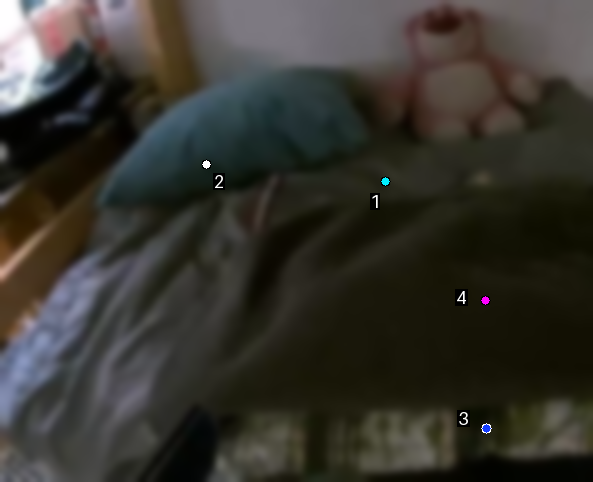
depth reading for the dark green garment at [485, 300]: 33 centimeters.
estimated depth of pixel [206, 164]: 70 centimeters.
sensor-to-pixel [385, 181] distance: 70 centimeters.
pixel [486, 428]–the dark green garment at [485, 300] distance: 9 centimeters.
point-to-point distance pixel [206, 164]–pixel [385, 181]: 26 centimeters.
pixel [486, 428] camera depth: 31 centimeters.
